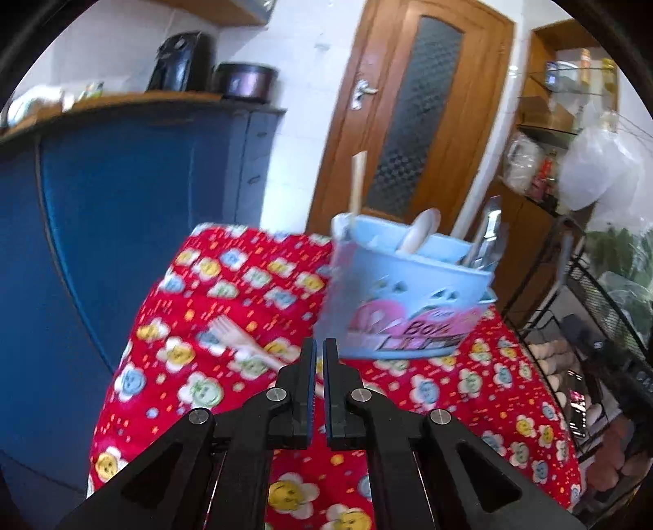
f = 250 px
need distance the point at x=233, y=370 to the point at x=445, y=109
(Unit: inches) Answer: 58.2 inches
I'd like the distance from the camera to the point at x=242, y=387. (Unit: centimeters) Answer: 20.0 centimeters
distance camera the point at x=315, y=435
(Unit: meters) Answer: 0.185 meters
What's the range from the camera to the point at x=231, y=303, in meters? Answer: 0.288 meters
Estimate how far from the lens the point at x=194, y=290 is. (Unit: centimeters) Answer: 29.3 centimeters
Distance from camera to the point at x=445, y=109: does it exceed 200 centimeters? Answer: no
